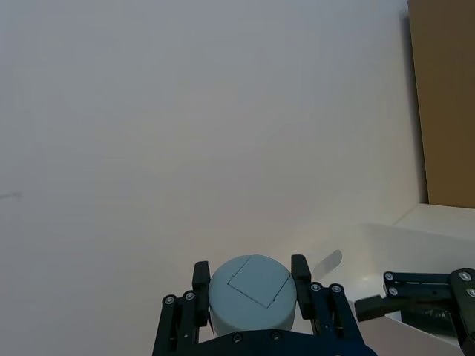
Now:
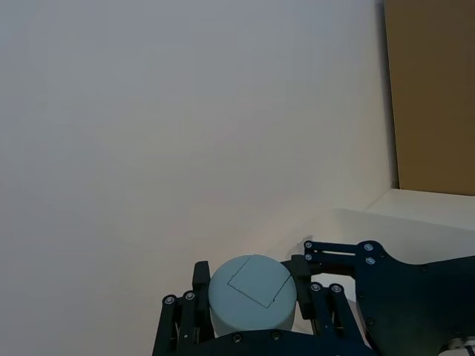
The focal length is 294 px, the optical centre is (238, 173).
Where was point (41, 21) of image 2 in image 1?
[91, 48]
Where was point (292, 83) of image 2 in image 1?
[319, 99]
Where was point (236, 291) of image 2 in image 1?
moved
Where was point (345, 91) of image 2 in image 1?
[371, 106]
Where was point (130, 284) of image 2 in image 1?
[163, 295]
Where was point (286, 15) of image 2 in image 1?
[313, 33]
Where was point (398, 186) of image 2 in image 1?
[426, 201]
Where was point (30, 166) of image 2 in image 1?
[77, 180]
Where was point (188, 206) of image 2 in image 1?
[220, 219]
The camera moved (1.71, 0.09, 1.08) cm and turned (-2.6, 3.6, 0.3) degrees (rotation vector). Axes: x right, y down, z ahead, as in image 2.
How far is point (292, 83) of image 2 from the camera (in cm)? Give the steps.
Same point in image 1: (319, 99)
Lens distortion: small
Without the rotation = (319, 99) rotated by (2.6, -3.6, -0.3) degrees = (300, 86)
Parallax in x = 300 - 292 = 8 px, too small to triangulate
Depth by eye ≈ 54.1 cm
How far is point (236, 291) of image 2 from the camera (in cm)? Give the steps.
Same point in image 1: it moved, so can't triangulate
Depth by eye ≈ 16.5 cm
